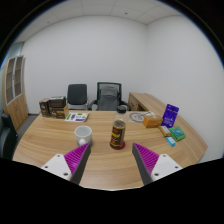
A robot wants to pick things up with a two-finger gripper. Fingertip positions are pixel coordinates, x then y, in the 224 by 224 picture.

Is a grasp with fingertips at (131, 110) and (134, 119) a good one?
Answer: No

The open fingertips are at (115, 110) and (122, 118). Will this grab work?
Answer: Yes

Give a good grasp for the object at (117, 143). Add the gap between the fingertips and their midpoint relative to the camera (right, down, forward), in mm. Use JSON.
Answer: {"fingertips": [[112, 112], [129, 115]], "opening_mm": 77, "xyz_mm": [37, 12, 377]}

